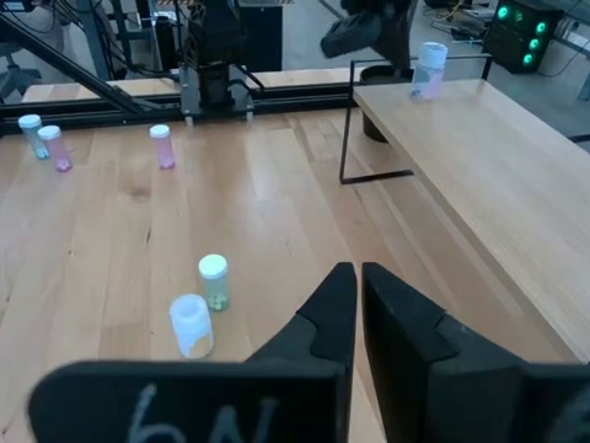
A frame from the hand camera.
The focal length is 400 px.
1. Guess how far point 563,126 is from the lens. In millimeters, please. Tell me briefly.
Point 563,126 has a depth from the camera of 2617 millimeters.
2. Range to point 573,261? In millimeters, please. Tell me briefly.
The estimated depth of point 573,261 from the camera is 285 millimeters.
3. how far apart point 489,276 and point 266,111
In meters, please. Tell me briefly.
The distance of point 489,276 from point 266,111 is about 0.50 meters.
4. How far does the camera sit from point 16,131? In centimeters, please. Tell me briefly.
From the lens, point 16,131 is about 70 centimeters away.
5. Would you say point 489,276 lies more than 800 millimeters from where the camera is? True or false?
false
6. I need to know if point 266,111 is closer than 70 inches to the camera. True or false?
true
